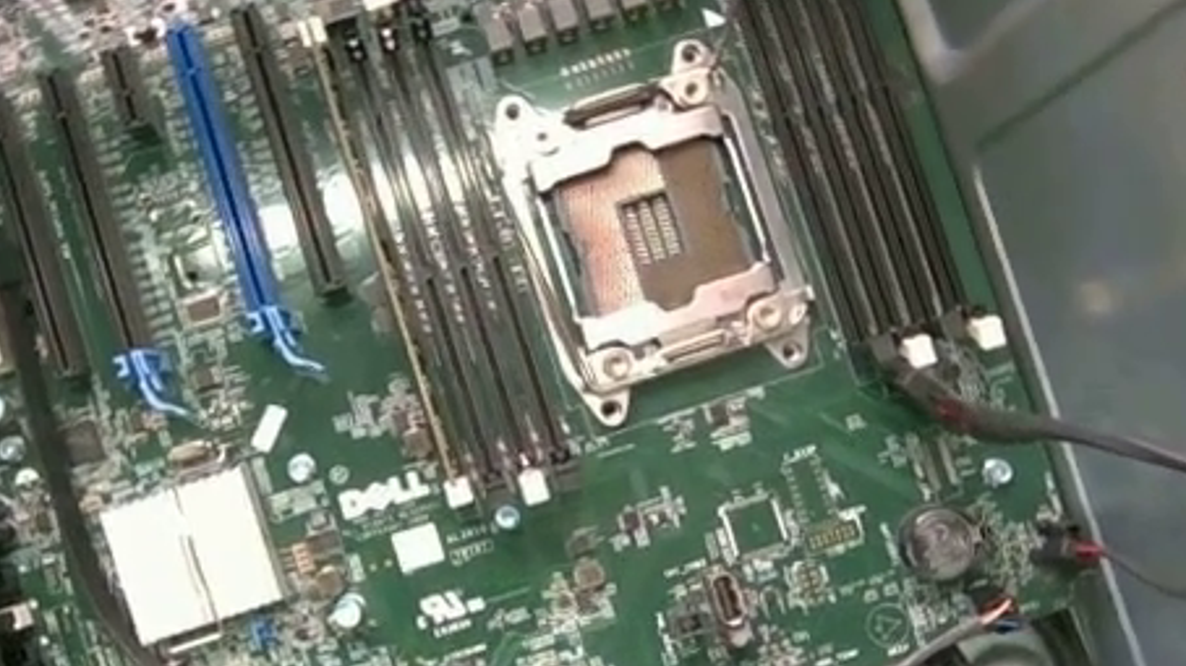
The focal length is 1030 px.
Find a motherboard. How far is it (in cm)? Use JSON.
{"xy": [481, 210], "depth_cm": 30.5}
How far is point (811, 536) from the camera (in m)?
0.303
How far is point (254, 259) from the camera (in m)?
0.301
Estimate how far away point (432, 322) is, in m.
0.304
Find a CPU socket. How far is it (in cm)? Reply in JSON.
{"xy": [657, 236], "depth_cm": 30.5}
